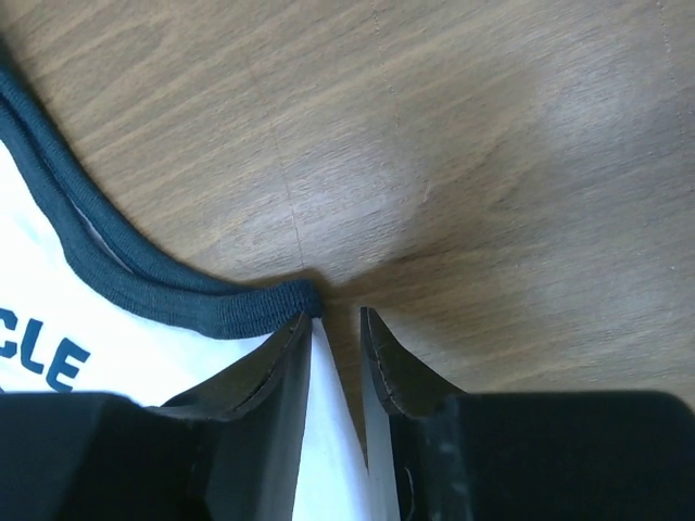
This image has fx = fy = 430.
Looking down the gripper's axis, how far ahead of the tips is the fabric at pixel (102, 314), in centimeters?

Approx. 2.8 cm.

